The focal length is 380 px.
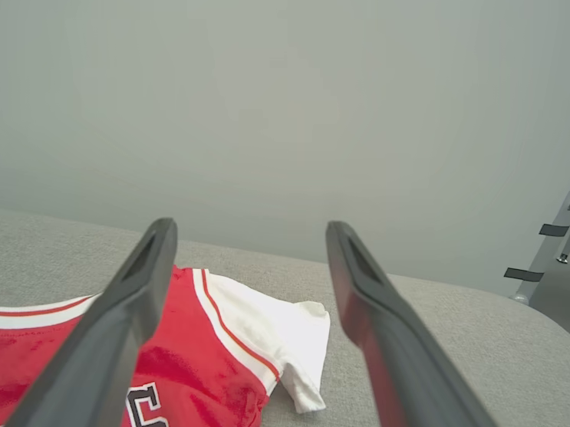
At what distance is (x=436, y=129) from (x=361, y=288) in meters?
0.59

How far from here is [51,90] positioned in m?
0.60

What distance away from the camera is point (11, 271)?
13.07 inches

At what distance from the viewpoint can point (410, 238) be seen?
703 mm

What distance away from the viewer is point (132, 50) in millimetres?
570

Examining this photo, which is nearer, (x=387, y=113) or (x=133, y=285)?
(x=133, y=285)

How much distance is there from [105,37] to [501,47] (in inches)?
23.40

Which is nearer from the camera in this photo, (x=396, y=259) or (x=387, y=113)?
(x=387, y=113)

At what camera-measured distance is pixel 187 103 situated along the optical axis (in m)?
0.60

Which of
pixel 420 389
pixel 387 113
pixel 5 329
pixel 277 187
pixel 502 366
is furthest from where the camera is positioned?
pixel 277 187

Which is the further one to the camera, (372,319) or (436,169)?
(436,169)

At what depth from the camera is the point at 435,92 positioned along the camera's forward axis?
588 millimetres

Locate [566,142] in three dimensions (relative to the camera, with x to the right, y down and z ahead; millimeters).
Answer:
(427, -108, 615)

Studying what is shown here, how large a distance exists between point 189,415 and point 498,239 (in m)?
0.64

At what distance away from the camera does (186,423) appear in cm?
22.6

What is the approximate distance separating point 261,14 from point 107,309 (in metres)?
0.56

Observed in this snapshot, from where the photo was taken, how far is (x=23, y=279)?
326 millimetres

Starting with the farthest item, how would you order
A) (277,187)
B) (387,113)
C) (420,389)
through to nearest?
(277,187) > (387,113) > (420,389)

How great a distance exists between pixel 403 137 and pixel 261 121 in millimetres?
227

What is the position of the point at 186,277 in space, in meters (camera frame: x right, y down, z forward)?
(-0.095, 0.061, 0.357)

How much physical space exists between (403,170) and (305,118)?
0.18m

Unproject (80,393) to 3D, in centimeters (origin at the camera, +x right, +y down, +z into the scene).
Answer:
(-3.4, 3.0, 5.9)

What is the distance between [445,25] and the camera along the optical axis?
1.782 feet
